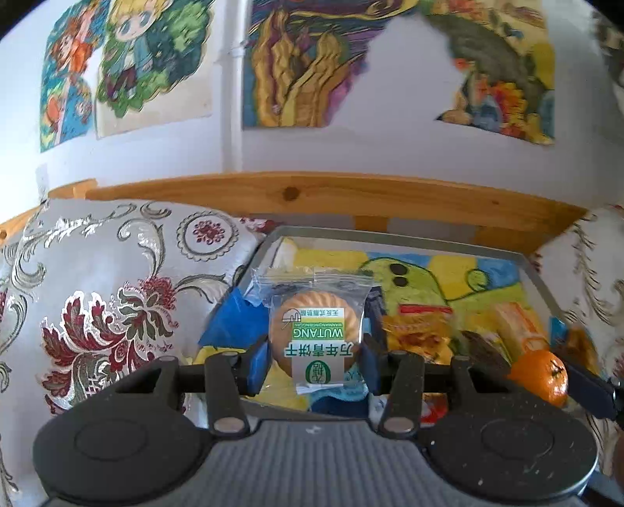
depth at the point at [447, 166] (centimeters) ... 39
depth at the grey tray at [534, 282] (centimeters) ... 30
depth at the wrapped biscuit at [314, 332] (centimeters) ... 13
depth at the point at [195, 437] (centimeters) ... 5
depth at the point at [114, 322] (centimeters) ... 21
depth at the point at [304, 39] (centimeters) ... 33
